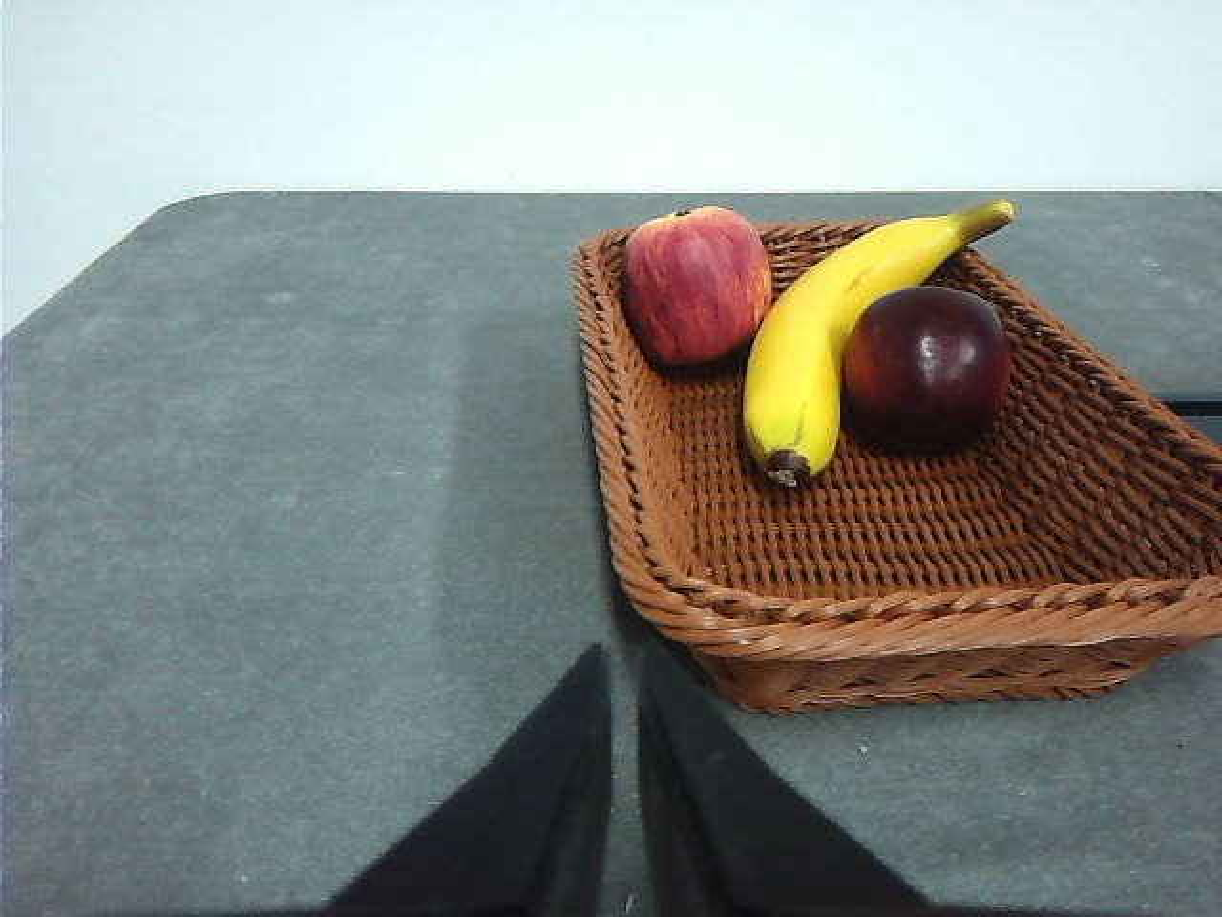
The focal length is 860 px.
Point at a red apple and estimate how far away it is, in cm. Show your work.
Position in the image: (697, 276)
Edges: (682, 210), (712, 360)
Apparent span = √((712 - 682)² + (360 - 210)²) = 153 px
True span ≈ 6.9 cm
Distance from the camera = focal length × true span / apparent span = 860 × 6.9 / 153 = 38.8 cm
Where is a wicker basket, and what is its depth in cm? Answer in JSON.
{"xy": [1037, 562], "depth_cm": 31.0}
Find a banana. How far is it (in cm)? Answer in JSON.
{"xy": [791, 392], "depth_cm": 33.8}
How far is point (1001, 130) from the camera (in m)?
0.718
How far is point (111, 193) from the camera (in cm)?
67.9
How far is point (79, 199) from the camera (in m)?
0.678
